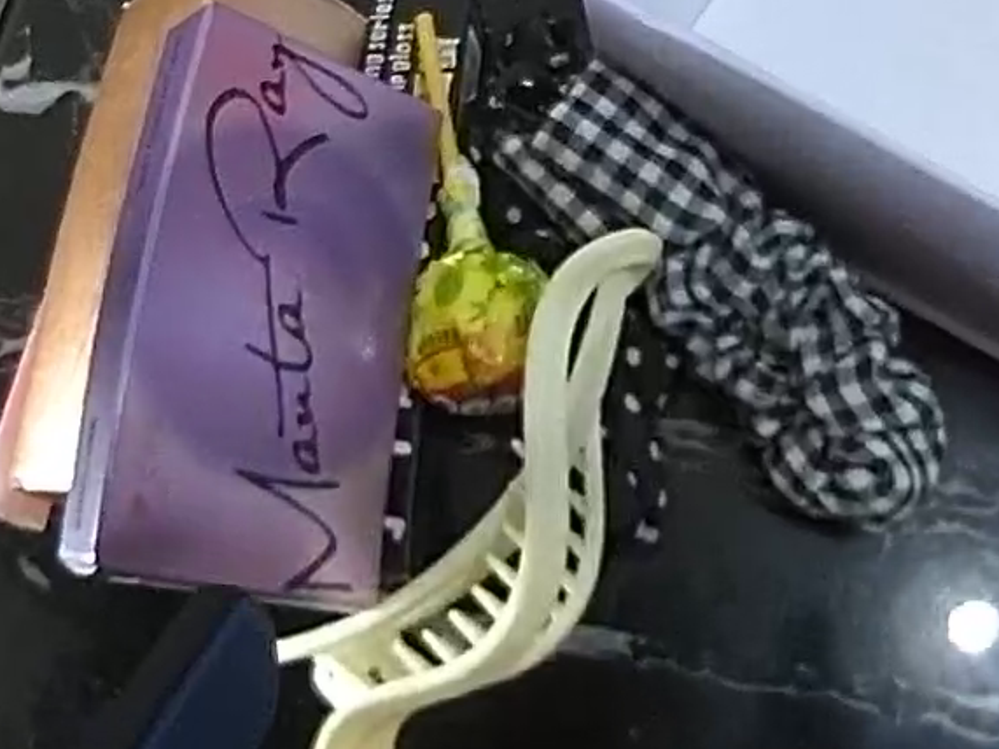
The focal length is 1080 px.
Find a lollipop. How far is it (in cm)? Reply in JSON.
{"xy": [471, 328], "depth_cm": 16.8}
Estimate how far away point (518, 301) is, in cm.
17.2
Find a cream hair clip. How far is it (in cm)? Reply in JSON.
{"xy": [480, 592], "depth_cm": 16.1}
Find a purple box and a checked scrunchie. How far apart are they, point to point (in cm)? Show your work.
Purple box: pixel (266, 308), depth ≈ 15.8 cm
Checked scrunchie: pixel (774, 328), depth ≈ 17.5 cm
Difference in the image plane ≈ 7.9 cm
Depth difference = 17.5 − 15.8 = 1.7 cm
Total distance = √(difference in the image plane² + depth difference²) = √(7.9² + 1.7²) = 8.1 cm
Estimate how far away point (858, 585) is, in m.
0.188
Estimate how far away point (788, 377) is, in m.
0.177
